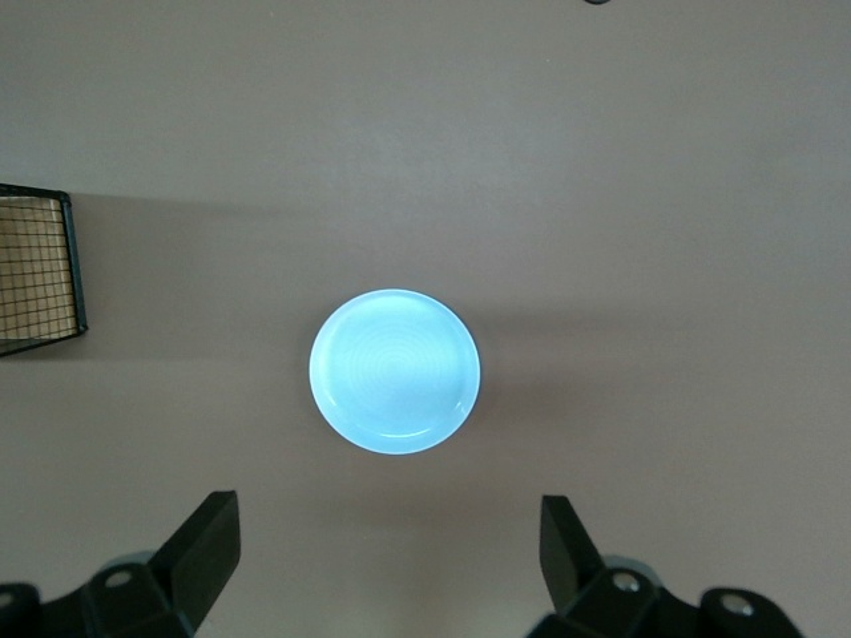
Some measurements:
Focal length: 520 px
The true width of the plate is 18.4cm.
